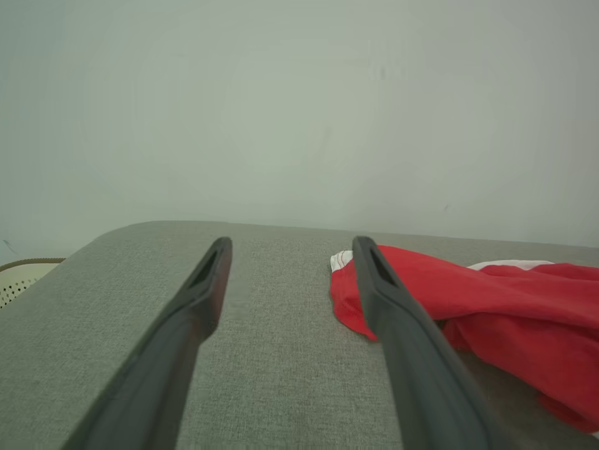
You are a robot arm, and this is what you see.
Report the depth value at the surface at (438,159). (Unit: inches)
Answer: 23.1 inches
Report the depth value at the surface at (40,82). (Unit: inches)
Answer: 21.3 inches
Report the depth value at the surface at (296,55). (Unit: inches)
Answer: 20.6 inches
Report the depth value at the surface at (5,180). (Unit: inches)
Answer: 24.3 inches
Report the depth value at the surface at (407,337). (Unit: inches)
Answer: 2.8 inches
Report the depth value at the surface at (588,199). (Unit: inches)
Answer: 24.0 inches
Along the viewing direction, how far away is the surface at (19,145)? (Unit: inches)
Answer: 23.1 inches
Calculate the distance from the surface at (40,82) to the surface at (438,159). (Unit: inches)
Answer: 30.9 inches
